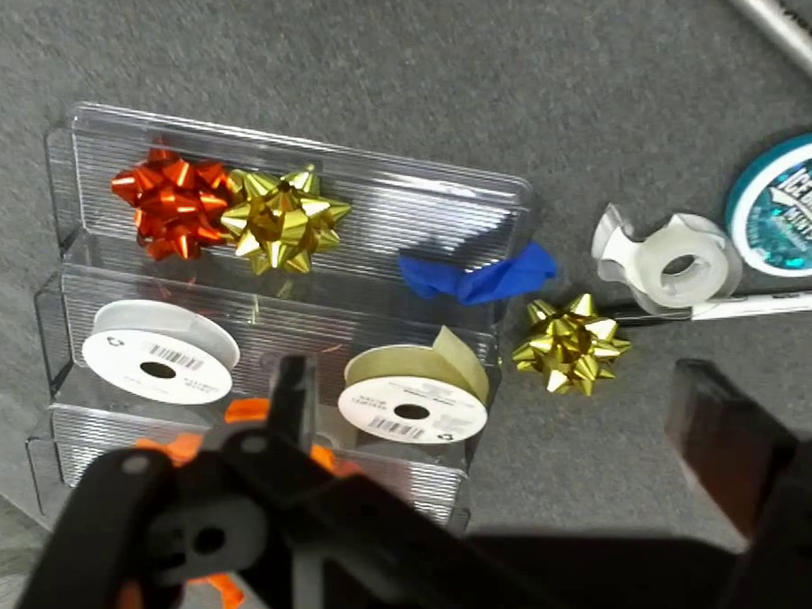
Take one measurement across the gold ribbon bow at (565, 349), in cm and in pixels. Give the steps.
Actual size ≈ 6.1 cm
Edge pixels: (545, 387), (592, 301)
Size in the image = √((592 − 545)² + (387 − 301)²) = 98 px
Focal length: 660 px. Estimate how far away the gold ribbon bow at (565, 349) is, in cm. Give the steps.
Distance = focal length × actual size ÷ size in the image = 660 × 6.1 ÷ 98 = 41.1 cm
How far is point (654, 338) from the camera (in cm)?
41.4
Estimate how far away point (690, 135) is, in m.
0.340
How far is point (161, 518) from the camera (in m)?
0.102
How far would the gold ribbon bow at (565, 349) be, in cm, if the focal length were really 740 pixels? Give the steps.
Distance = focal length × actual size ÷ size in the image = 740 × 6.1 ÷ 98 = 46.1 cm
